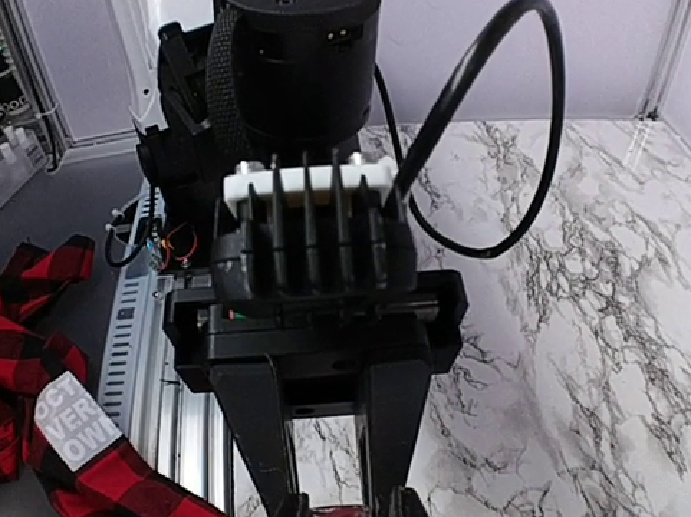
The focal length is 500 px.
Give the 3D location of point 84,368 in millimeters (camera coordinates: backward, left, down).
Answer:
(-407, 241, 101)

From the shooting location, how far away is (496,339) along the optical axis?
44.9 cm

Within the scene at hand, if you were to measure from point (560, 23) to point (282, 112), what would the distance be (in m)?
0.683

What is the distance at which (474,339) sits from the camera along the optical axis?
44.9 centimetres

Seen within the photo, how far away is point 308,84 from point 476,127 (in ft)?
1.915

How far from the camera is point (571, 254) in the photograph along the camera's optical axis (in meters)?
0.519

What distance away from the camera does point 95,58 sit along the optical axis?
0.609 metres

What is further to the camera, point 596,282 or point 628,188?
point 628,188

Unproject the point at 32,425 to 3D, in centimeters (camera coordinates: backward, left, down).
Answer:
(-33.2, 25.4, 13.5)

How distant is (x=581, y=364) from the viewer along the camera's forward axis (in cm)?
42.6

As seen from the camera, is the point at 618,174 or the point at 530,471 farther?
the point at 618,174

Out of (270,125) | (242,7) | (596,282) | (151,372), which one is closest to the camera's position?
(242,7)

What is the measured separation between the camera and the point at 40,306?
0.455 metres

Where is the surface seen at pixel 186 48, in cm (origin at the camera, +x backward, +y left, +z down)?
(-23.3, 8.3, -10.9)

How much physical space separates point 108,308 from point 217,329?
0.401m

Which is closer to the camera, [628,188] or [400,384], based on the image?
[400,384]

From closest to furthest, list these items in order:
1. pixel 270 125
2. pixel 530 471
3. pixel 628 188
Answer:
1. pixel 270 125
2. pixel 530 471
3. pixel 628 188

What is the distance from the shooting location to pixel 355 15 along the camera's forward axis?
0.143 meters

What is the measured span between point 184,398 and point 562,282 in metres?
0.394

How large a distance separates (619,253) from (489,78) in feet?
1.136

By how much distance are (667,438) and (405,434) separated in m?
0.377

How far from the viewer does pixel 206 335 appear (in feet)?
0.476

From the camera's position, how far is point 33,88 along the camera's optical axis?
23.82 inches
